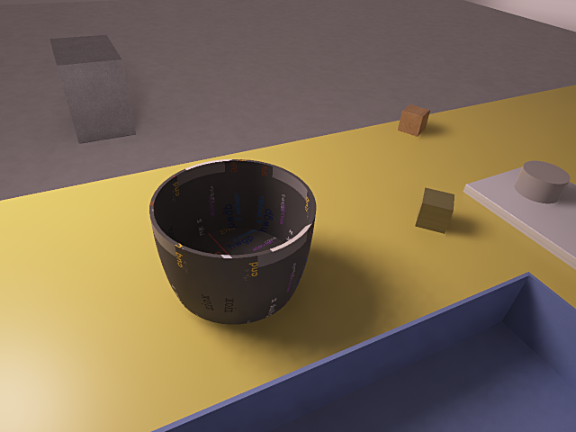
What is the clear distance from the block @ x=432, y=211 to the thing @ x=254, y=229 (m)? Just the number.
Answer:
0.108
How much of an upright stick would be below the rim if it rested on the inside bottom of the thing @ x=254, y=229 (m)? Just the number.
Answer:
0.058
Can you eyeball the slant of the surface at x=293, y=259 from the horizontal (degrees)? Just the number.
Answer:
88
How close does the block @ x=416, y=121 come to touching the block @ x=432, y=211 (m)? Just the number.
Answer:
0.148
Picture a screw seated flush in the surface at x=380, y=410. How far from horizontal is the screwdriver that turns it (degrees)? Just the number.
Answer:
90
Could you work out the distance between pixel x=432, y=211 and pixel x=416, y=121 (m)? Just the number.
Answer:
0.176
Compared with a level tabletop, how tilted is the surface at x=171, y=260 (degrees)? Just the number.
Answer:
88
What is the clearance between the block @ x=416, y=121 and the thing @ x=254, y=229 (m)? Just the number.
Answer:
0.246
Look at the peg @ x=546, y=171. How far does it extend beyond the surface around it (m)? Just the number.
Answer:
0.021
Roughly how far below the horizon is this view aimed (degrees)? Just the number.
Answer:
38
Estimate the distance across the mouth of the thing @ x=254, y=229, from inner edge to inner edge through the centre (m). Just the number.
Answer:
0.097
